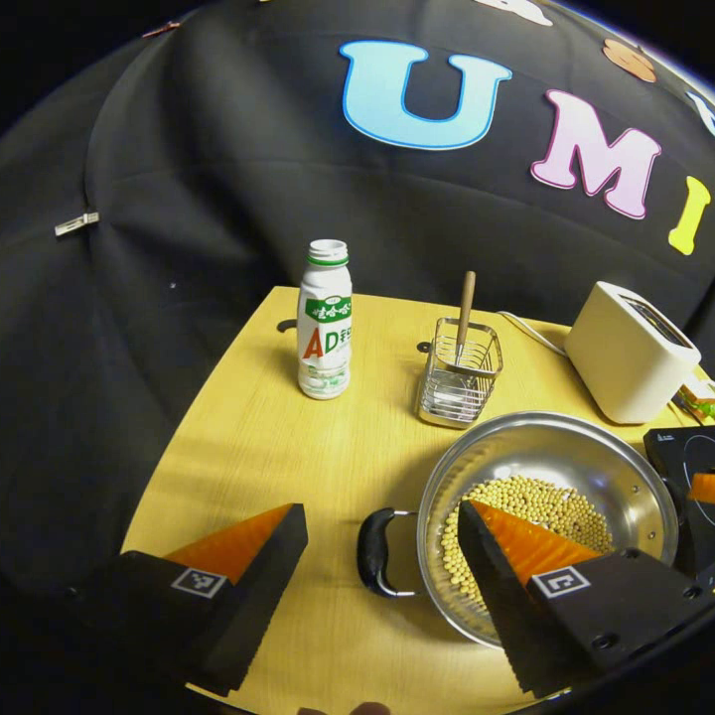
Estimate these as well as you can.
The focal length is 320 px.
Operator: A tight bounding box around the bottle @ <327, 279> must grow to also include the white toaster. Which side edge has to be pushed outward, the left or right one?
Robot: right
Operator: When the wrist drifts right in the image from above the white toaster, is it going toward or away from the bottle @ <327, 279>?
Robot: away from
